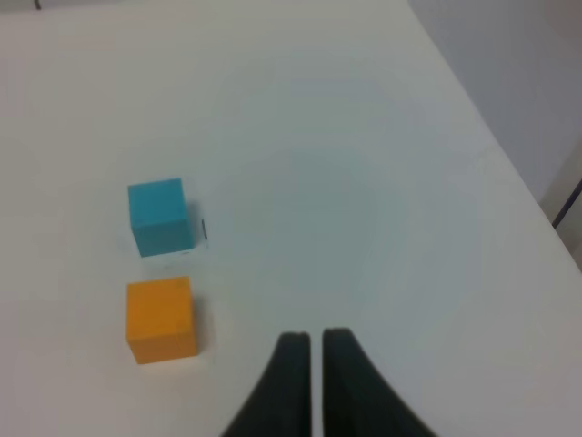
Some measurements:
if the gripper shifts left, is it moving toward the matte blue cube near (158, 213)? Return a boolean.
True
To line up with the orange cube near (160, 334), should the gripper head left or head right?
Left.
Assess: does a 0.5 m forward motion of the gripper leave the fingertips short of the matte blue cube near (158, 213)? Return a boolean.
False
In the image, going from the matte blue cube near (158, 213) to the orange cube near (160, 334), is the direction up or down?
Down.
